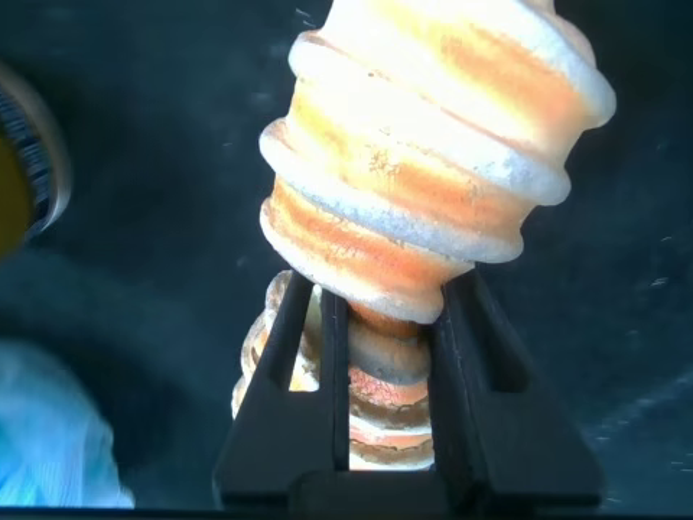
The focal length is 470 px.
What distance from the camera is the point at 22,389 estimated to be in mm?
167

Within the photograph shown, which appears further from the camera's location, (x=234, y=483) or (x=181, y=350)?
(x=181, y=350)

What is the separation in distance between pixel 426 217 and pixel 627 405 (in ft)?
0.37

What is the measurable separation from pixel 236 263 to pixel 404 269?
74 mm

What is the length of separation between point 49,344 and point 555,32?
198 millimetres

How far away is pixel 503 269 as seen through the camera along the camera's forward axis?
0.14 m

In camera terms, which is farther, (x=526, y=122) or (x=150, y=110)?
(x=150, y=110)

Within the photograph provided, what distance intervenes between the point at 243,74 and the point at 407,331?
0.08 m

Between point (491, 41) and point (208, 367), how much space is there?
145mm

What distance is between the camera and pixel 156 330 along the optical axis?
6.69 inches

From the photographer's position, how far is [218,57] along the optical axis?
11.9cm

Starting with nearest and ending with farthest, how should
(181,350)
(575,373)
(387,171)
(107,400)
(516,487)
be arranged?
(516,487), (387,171), (575,373), (181,350), (107,400)

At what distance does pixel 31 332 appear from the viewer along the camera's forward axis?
181 mm

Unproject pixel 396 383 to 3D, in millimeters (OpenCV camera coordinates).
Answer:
(11, 28, 105)

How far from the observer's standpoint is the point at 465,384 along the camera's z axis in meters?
0.08

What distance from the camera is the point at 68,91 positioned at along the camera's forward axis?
13.0 centimetres

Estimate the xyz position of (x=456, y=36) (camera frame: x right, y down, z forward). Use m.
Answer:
(0.019, -0.037, 0.079)

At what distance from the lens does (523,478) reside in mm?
66

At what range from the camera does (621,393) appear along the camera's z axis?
0.15 meters

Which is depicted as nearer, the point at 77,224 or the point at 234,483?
the point at 234,483

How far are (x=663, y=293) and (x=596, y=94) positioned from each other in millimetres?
72

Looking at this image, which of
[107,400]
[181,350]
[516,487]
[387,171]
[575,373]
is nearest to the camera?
[516,487]

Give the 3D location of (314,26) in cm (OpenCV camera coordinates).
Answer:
(-0.8, -5.6, 11.3)
